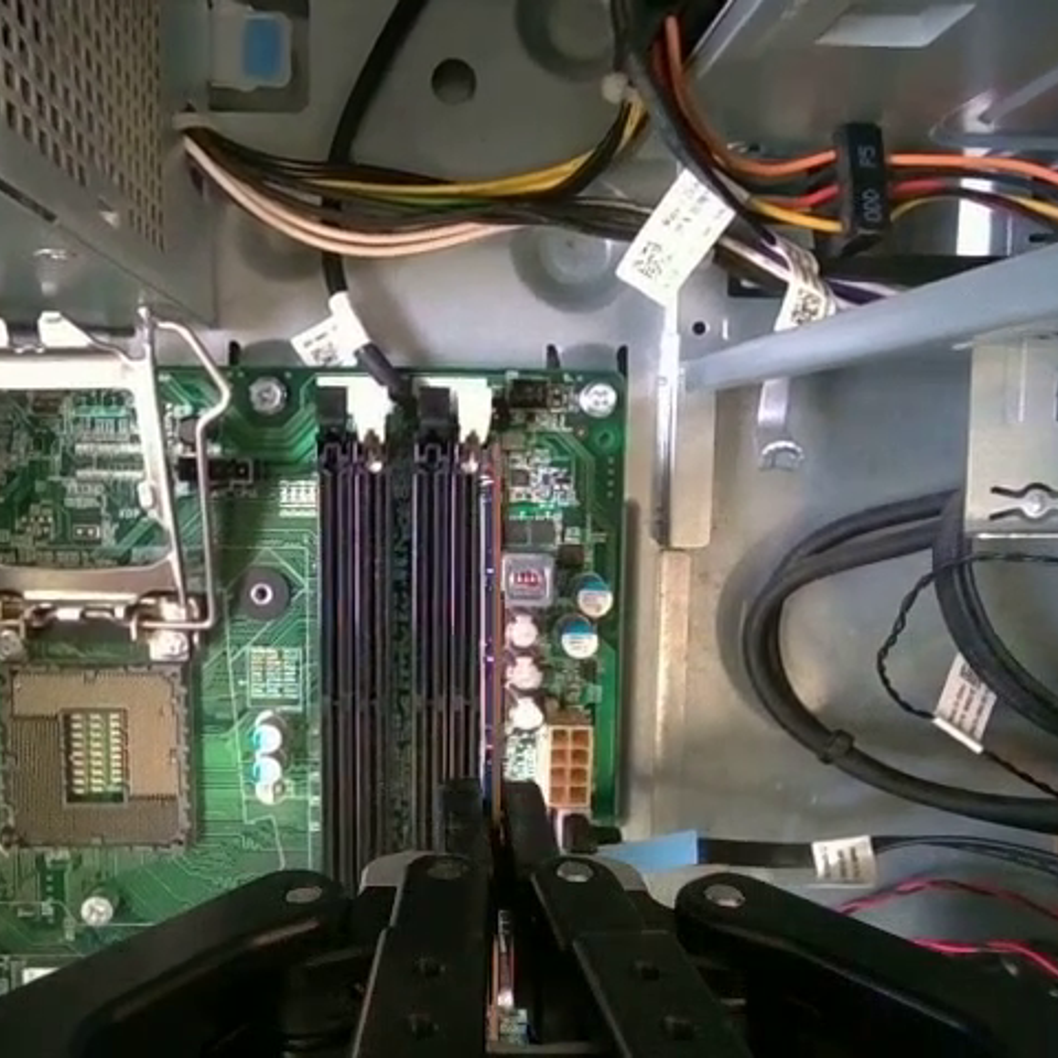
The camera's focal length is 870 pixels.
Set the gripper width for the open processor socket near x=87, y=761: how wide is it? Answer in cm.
My estimate is 4.0 cm.

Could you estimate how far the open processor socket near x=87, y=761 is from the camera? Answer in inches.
7.7 in from the camera.

